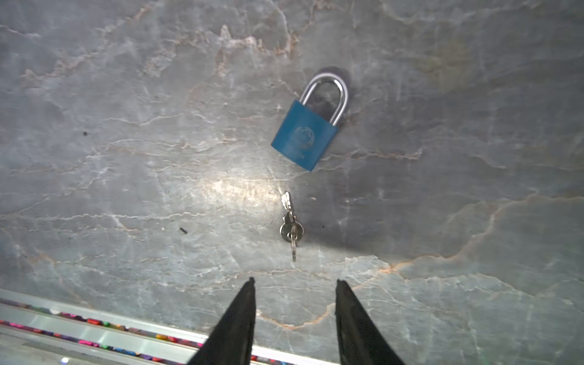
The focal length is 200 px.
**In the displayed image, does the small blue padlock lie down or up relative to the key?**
Up.

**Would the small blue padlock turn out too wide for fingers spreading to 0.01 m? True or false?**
True.

